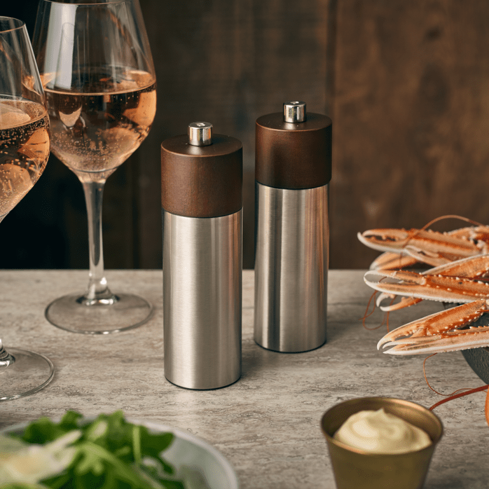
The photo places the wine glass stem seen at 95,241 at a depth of 76.3 centimetres.
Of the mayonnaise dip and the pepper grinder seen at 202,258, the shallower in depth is the mayonnaise dip.
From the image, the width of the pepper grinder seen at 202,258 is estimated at 4.9 centimetres.
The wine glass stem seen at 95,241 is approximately 0.9 centimetres in width.
